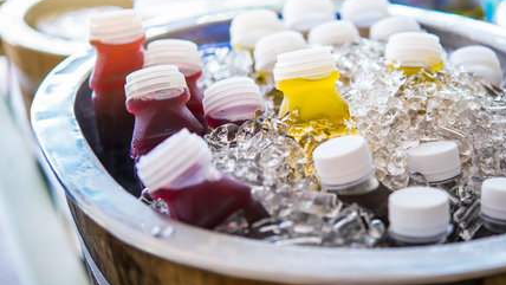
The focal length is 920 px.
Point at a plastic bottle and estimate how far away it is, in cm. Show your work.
Position in the image: (114, 72)
Endpoints: (110, 153), (117, 11)
Size in the image = √((117 - 110)² + (153 - 11)²) = 142 px
Physical size ≈ 10.4 cm
Distance = focal length × physical size / size in the image = 920 × 10.4 / 142 = 67.4 cm
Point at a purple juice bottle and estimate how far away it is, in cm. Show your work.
Position in the image: (194, 183)
Endpoints: (148, 154), (255, 220)
Size in the image = √((255 - 148)² + (220 - 154)²) = 126 px
Physical size ≈ 7.3 cm
Distance = focal length × physical size / size in the image = 920 × 7.3 / 126 = 53.3 cm
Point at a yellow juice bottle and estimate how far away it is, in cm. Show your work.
Position in the image: (310, 85)
Endpoints: (289, 52), (335, 123)
Size in the image = √((335 - 289)² + (123 - 52)²) = 85 px
Physical size ≈ 5.7 cm
Distance = focal length × physical size / size in the image = 920 × 5.7 / 85 = 61.7 cm
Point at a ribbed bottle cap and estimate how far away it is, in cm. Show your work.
Position in the image: (174, 160)
Endpoints: (137, 175), (207, 147)
Size in the image = √((207 - 137)² + (175 - 147)²) = 75 px
Physical size ≈ 4.3 cm
Distance = focal length × physical size / size in the image = 920 × 4.3 / 75 = 52.7 cm
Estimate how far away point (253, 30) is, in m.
0.76
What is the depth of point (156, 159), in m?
0.52
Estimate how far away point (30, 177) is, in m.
1.03
